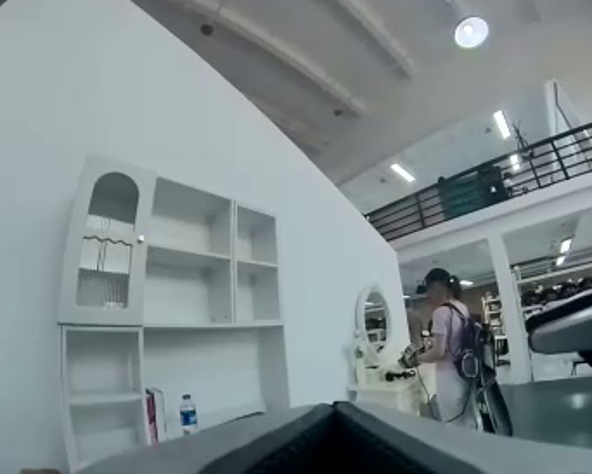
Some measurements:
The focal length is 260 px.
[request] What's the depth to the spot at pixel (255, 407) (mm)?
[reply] 1300 mm from the camera.
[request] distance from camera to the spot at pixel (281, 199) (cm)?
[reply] 195.7 cm, roughly.
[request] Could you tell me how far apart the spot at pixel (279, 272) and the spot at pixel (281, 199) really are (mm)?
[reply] The distance is about 705 mm.
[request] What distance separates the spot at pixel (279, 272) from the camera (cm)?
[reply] The spot at pixel (279, 272) sits about 143.2 cm away.
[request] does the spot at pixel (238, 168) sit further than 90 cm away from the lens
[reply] Yep.
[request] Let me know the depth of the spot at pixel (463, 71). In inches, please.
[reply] Depth: 167.7 in.
